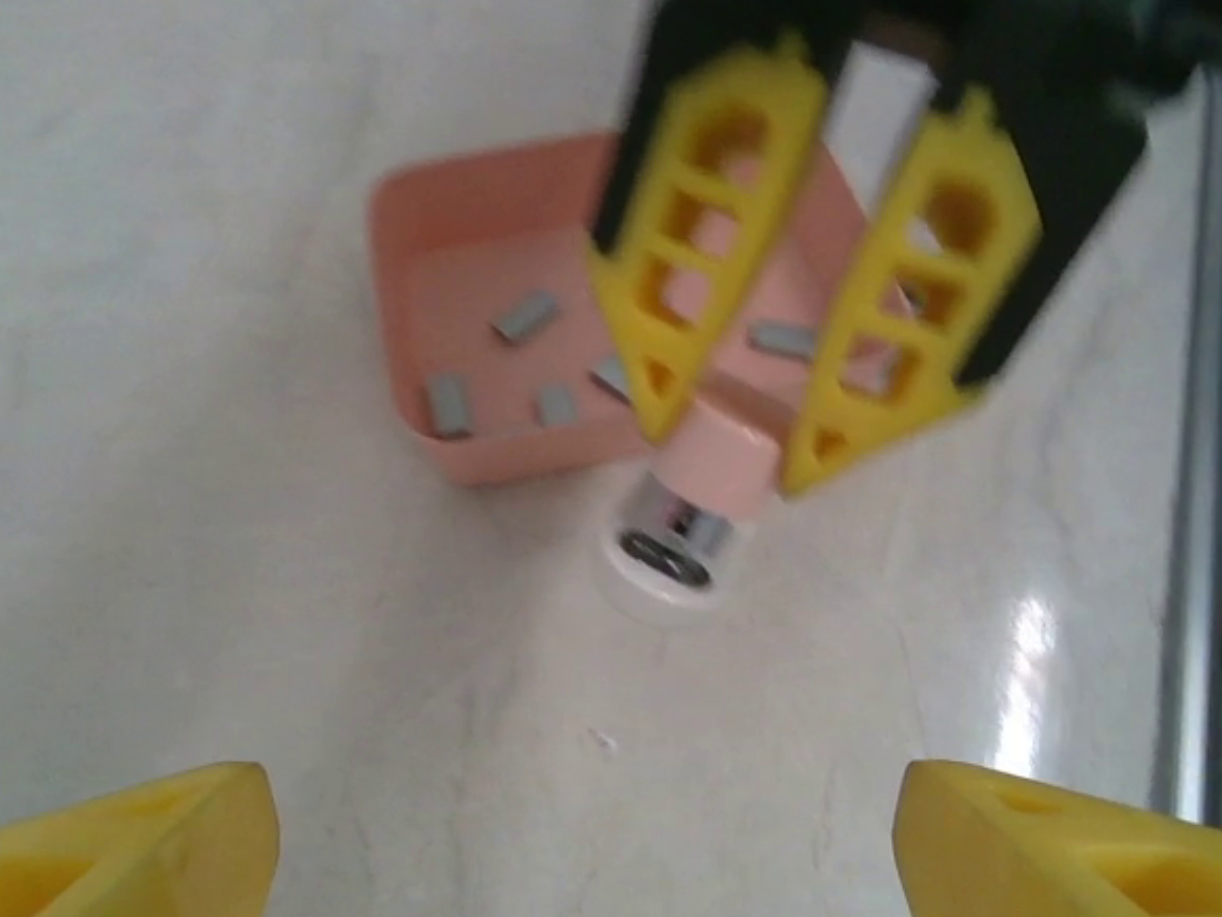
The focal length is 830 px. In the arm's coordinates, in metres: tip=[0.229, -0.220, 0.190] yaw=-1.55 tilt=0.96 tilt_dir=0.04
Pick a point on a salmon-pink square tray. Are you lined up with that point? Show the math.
Salmon-pink square tray: at (484, 165)
Spot straight below the gripper: (604, 895)
Gap right in the image: about -0.040 m
Gap up in the image: about 0.261 m
Image right, in the arm's axes = (cos(yaw), sin(yaw)) = (cos(-1.55), sin(-1.55)) = (0.021, -1.000)
Image up, in the arm's axes = (-sin(yaw), cos(yaw)) = (1.000, 0.021)
Move = gap right * image right + gap up * image up = -0.040 * (0.021, -1.000) + 0.261 * (1.000, 0.021) = (0.260, 0.045) m
Goal = tip + move = (0.229, -0.220) + (0.260, 0.045) = (0.489, -0.175) m
Length of the move = sqrt(0.260^2 + 0.045^2) = 0.264 m
Lined up (within 0.02 m)? 0.264 >= 0.02, so no
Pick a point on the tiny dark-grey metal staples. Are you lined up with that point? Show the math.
Tiny dark-grey metal staples: at (528, 316)
Spot straight below the gripper: (604, 895)
Gap right in the image: about -0.025 m
Gap up in the image: about 0.211 m
Image right, in the arm's axes = (cos(yaw), sin(yaw)) = (cos(-1.55), sin(-1.55)) = (0.021, -1.000)
Image up, in the arm's axes = (-sin(yaw), cos(yaw)) = (1.000, 0.021)
Move = gap right * image right + gap up * image up = -0.025 * (0.021, -1.000) + 0.211 * (1.000, 0.021) = (0.210, 0.029) m
Goal = tip + move = (0.229, -0.220) + (0.210, 0.029) = (0.439, -0.191) m
Length of the move = sqrt(0.210^2 + 0.029^2) = 0.212 m
Lined up (within 0.02 m)? 0.212 >= 0.02, so no
